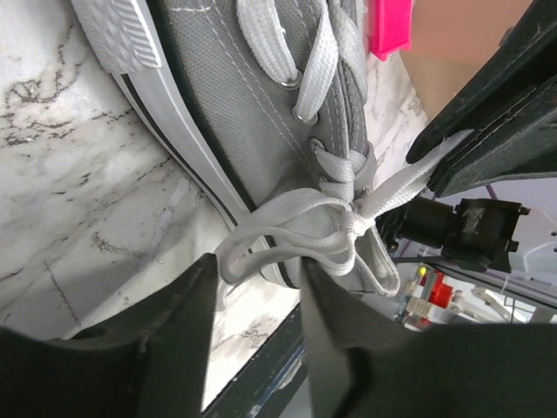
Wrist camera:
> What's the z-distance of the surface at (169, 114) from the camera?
109 mm
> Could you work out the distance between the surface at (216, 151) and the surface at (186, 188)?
37 mm
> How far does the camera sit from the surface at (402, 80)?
360 mm
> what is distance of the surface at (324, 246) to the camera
137 mm
